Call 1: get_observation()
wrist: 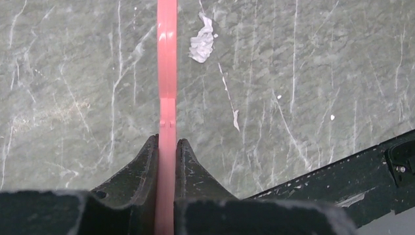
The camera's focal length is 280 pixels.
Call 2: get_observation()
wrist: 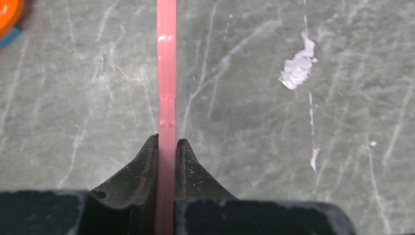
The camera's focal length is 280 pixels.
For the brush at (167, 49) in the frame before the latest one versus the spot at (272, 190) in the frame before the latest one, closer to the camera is the brush at (167, 49) in the frame before the latest one.
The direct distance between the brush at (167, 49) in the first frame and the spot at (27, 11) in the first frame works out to 0.333 m.
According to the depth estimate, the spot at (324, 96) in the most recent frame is 0.399 m from the camera.
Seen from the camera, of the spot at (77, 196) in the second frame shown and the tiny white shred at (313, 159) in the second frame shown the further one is the tiny white shred at (313, 159) in the second frame shown.
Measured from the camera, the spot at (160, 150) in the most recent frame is 0.115 m away.
